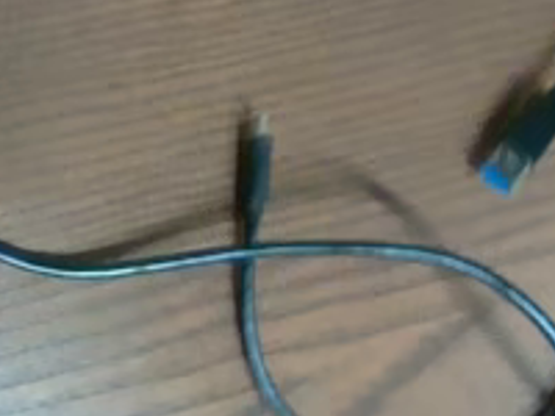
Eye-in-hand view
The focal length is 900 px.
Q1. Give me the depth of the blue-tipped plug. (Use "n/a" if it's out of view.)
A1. 13.7 inches

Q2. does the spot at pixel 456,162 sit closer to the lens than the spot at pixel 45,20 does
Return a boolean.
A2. False

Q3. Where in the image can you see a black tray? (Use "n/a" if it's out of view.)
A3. n/a

